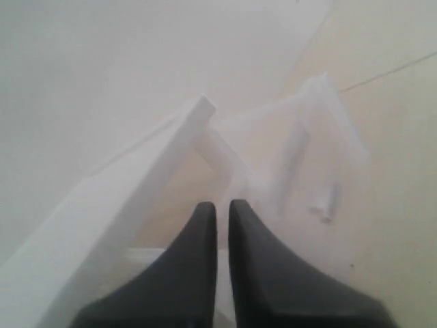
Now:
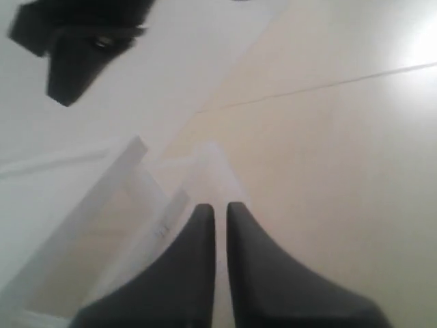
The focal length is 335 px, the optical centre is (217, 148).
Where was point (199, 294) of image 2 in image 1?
on the gripper
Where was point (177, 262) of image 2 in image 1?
on the gripper
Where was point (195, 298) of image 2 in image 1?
on the gripper
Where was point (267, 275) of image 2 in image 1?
on the gripper
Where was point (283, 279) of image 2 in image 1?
on the gripper
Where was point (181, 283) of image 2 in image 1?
on the gripper
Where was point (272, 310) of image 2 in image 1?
on the gripper
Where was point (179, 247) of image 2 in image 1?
on the gripper
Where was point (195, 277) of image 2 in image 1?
on the gripper
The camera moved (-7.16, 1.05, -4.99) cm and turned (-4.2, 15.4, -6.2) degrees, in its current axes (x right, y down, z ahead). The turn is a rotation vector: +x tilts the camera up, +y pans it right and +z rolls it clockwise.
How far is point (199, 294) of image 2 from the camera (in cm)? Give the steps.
Same point in image 1: it moves with the camera, so can't triangulate
Estimated depth ≈ 5.9 cm
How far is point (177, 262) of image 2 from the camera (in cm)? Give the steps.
Same point in image 1: it moves with the camera, so can't triangulate
Estimated depth ≈ 7.5 cm
